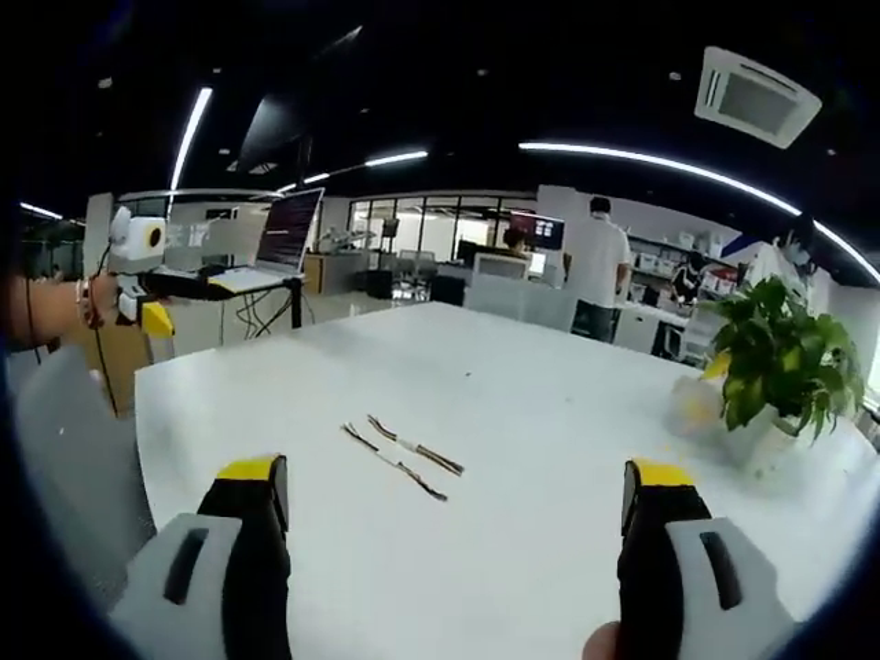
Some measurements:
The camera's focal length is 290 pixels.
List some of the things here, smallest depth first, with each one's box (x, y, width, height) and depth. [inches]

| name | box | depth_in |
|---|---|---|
| thin brown stick | [367, 415, 98, 61] | 12.9 |
| laptop | [209, 188, 115, 105] | 28.7 |
| computer monitor | [256, 188, 68, 83] | 28.7 |
| office chair | [474, 253, 55, 26] | 89.9 |
| computer monitor | [510, 212, 54, 38] | 124.1 |
| computer monitor | [381, 217, 19, 22] | 186.7 |
| computer monitor | [456, 239, 21, 28] | 194.2 |
| office chair | [395, 250, 23, 32] | 207.7 |
| office chair | [417, 250, 20, 32] | 210.0 |

